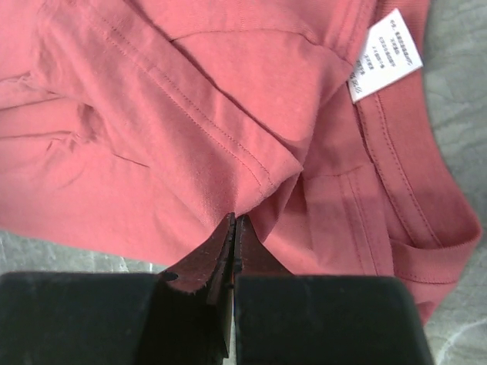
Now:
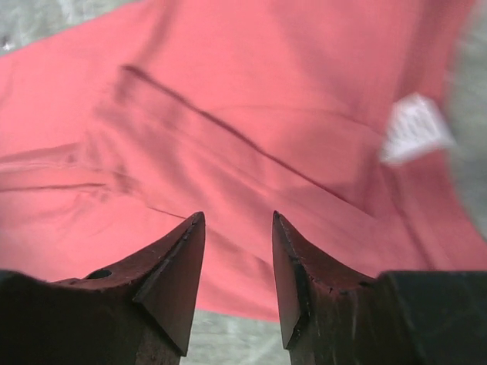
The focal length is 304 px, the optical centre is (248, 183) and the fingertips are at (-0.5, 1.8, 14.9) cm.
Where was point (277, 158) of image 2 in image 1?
[231, 93]
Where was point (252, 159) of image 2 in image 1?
[203, 91]
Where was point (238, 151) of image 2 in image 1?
[190, 79]
